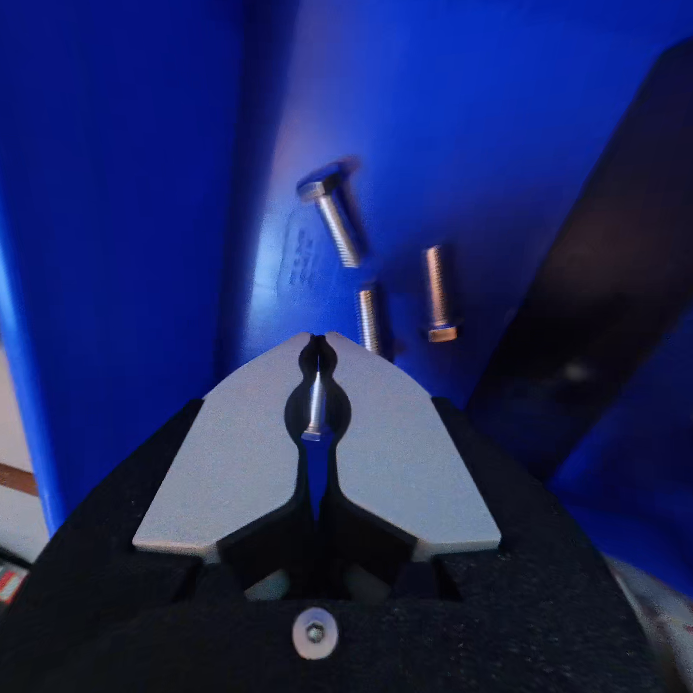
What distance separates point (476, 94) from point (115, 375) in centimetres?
15.3

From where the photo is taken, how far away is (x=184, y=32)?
107 millimetres

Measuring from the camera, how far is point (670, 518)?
0.22 meters

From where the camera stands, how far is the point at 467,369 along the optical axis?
187mm

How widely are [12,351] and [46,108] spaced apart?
0.05 metres

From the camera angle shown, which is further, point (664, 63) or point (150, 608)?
point (664, 63)

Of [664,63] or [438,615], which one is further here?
[664,63]

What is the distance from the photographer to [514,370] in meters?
0.16

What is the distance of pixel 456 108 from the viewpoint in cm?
14.2

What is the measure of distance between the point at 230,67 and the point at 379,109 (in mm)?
53

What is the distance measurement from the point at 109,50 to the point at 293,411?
91 millimetres

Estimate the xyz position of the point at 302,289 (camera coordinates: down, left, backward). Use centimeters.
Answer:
(-2.5, 2.1, -17.9)

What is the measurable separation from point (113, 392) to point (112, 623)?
8.8cm

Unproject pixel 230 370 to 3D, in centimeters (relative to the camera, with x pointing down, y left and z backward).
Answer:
(1.4, 6.3, -20.4)

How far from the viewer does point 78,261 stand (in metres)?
0.09

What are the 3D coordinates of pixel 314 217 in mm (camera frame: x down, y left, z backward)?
(-53, 14, -164)

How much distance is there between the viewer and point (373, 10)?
132mm

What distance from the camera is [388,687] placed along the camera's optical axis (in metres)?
0.04

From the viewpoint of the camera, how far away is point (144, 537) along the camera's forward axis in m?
0.06

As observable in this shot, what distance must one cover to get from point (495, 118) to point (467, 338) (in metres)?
0.08
